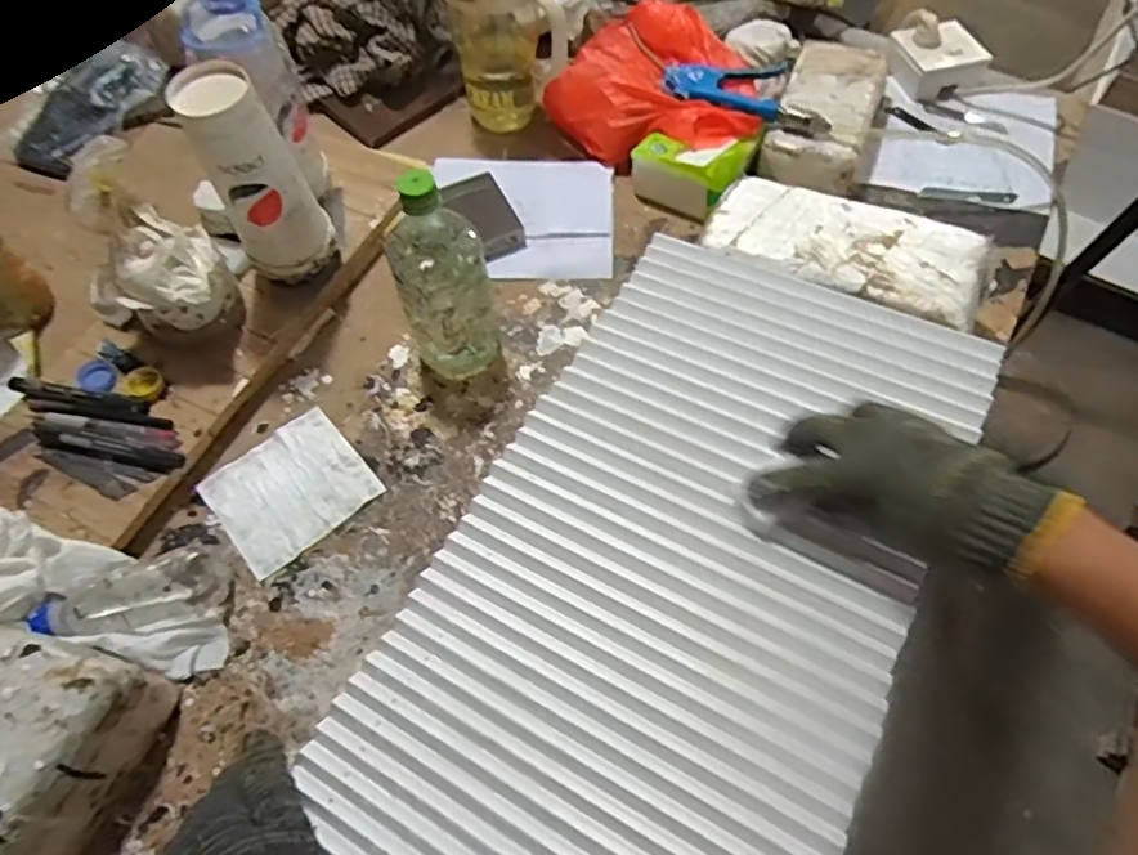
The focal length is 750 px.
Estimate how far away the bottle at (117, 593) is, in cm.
58.0
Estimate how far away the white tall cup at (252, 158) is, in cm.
64.9
